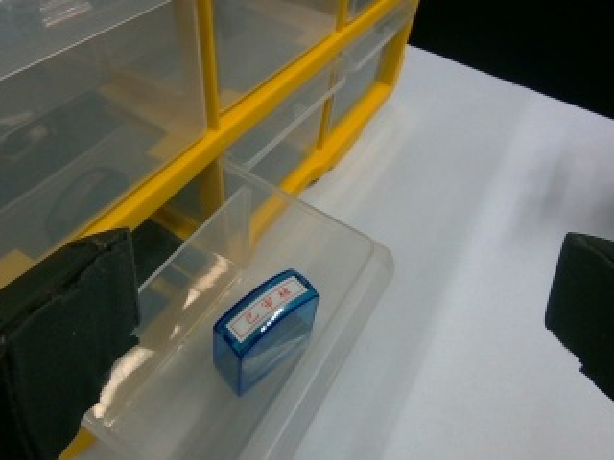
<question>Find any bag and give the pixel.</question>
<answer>not in frame</answer>
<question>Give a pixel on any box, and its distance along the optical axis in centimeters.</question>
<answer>(336, 345), 14.9 cm</answer>
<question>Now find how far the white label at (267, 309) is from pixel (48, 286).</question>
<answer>11.9 cm</answer>
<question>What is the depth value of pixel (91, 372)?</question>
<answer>6.9 cm</answer>
